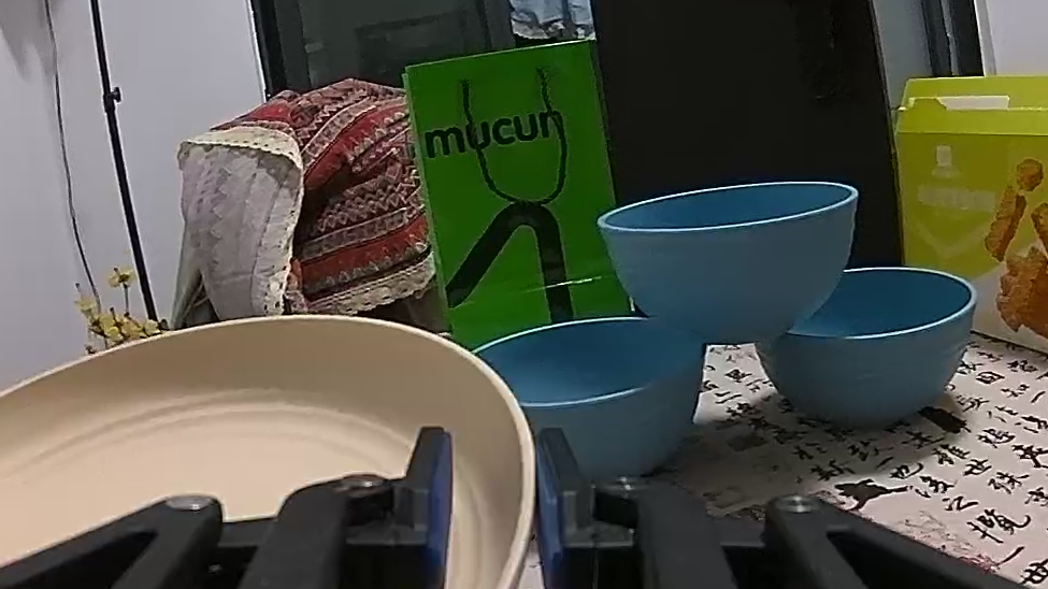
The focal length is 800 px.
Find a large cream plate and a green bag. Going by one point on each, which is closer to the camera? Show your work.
Large cream plate: pixel (235, 411), depth ≈ 20.3 cm
Green bag: pixel (511, 154), depth ≈ 71.1 cm
Compare the depths: 20.3 < 71.1
Answer: large cream plate
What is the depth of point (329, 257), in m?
1.240
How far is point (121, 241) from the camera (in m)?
1.895
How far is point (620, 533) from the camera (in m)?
0.094
